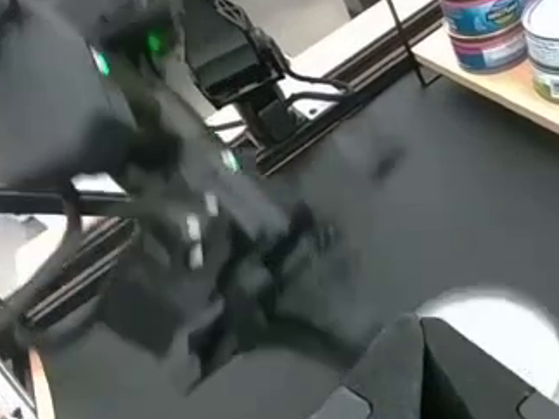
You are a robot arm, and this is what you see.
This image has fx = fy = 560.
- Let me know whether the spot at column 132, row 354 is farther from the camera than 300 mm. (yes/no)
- Yes
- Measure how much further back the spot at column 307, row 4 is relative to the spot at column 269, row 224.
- Around 2648 mm, I think.
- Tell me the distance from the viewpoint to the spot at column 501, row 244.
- The spot at column 501, row 244 sits about 434 mm away.
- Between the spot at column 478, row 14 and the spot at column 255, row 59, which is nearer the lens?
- The nearer one is the spot at column 478, row 14.
